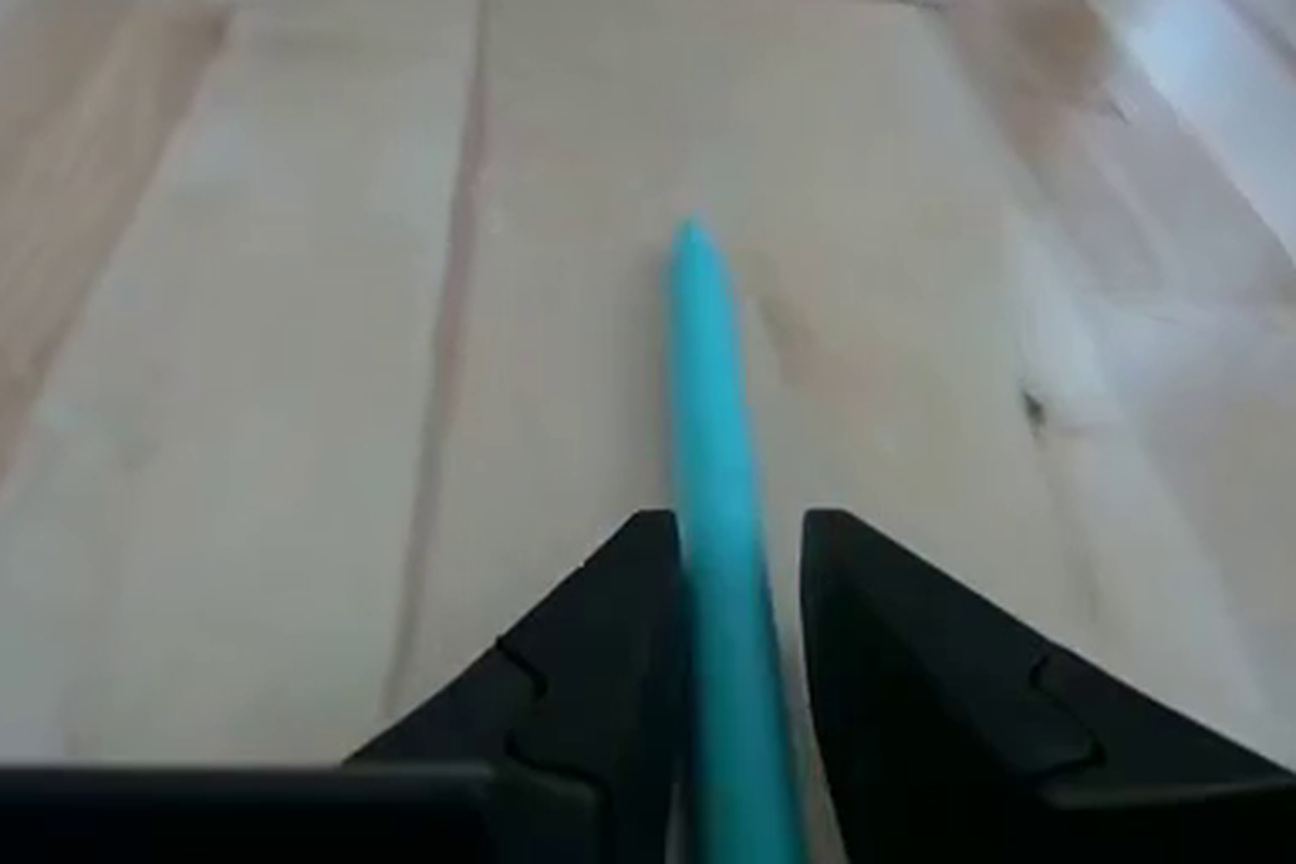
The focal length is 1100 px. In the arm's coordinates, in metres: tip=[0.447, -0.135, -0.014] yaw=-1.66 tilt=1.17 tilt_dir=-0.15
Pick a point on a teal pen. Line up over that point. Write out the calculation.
Teal pen: pixel (710, 450)
Where the gripper would land: (747, 565)
Error right in the picture ≈ -0.008 m
Error up in the picture ≈ -0.003 m
Picture right, in the arm's axes = (cos(yaw), sin(yaw)) = (cos(-1.66), sin(-1.66)) = (-0.089, -0.996)
Picture up, in the arm's axes = (-sin(yaw), cos(yaw)) = (0.996, -0.089)
Move = error right × picture right + error up × picture up = -0.008 × (-0.089, -0.996) + (-0.003) × (0.996, -0.089) = (-0.002, 0.008) m
Target = tip + move = (0.447, -0.135) + (-0.002, 0.008) = (0.445, -0.127) m
Distance to move = √((-0.002)² + 0.008²) = 0.008 m
Lined up to begin with (within 0.02 m)? 0.008 < 0.02, so yes
